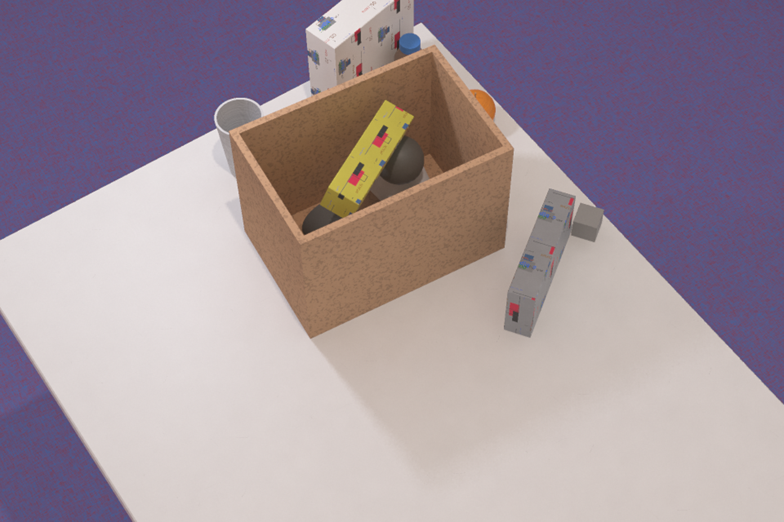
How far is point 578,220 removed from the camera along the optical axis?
79.66 inches

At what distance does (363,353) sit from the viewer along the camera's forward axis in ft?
6.39

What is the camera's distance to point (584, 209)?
6.673 feet

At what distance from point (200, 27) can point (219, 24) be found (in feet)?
0.14

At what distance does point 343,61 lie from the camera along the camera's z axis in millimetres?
2042

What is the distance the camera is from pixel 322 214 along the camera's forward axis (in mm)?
1976

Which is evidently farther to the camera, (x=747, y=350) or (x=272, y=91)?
(x=272, y=91)

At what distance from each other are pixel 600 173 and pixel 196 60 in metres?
0.94

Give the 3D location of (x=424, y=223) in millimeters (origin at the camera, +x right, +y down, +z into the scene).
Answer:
(41, -48, 1885)

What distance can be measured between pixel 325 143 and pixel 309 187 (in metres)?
0.08

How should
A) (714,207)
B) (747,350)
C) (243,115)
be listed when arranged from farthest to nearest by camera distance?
(714,207)
(747,350)
(243,115)

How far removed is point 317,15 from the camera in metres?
3.42

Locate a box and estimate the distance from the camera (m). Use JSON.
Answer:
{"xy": [539, 263], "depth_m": 1.914}

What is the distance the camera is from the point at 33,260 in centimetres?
203.6

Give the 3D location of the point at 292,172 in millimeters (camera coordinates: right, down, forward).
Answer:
(-133, -119, 1996)

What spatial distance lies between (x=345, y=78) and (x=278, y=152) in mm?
191

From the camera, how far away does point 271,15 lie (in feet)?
11.23

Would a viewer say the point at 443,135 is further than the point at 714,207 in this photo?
No
